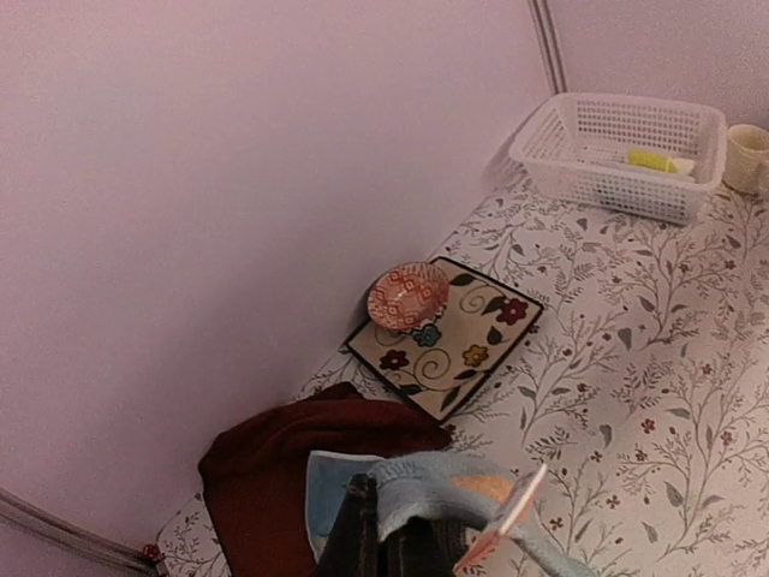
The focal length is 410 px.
> If the left arm grips the white plastic basket at <578, 131> across its width and the right arm grips the patterned bowl at <410, 295> the same way, which arm's gripper is open narrower, right arm or left arm?
right arm
> Which side of the frame, left or right, holds the dark red towel at <255, 465>?
left
